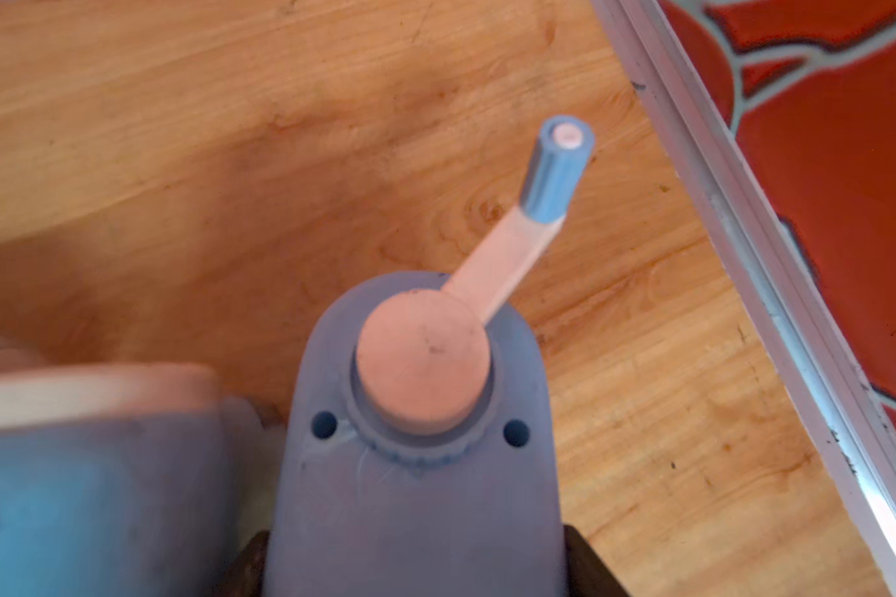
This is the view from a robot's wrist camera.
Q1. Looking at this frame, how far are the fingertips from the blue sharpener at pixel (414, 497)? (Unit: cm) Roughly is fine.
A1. ~2 cm

